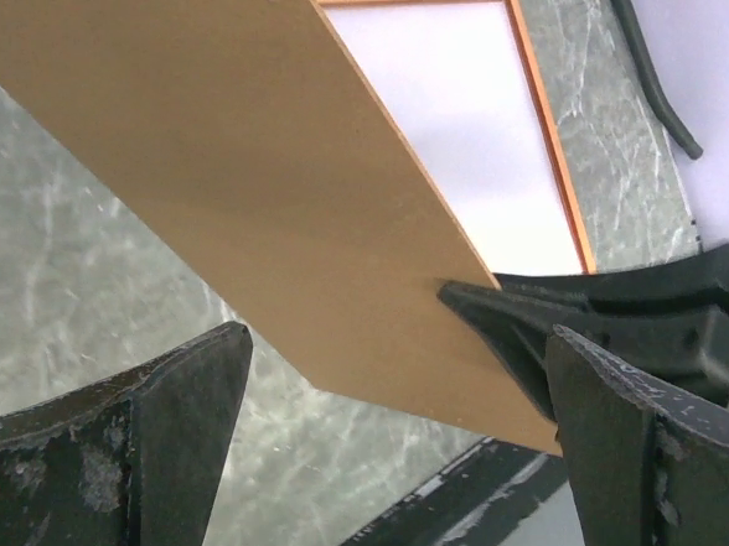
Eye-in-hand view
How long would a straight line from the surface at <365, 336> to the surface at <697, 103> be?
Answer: 787 mm
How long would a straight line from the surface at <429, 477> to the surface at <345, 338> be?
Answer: 297 mm
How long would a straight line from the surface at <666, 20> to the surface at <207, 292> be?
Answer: 815 mm
